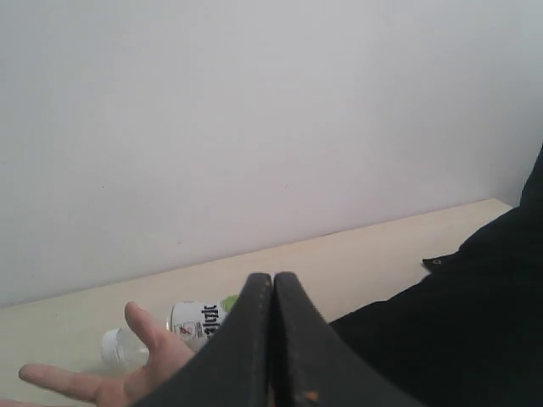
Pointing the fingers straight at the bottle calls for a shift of 76 mm left and 208 mm down.
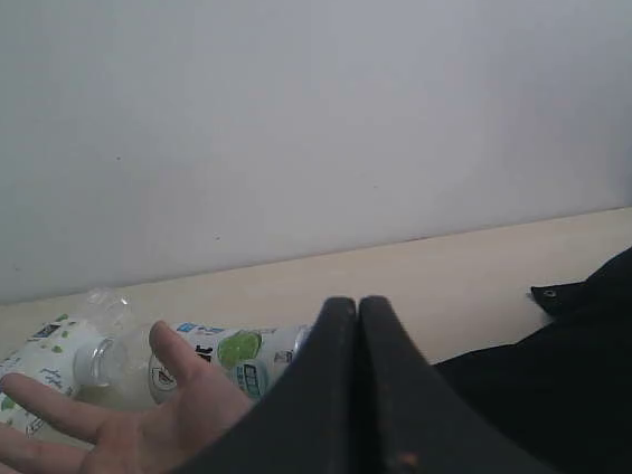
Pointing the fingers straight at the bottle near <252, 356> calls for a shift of 74 mm left and 188 mm down.
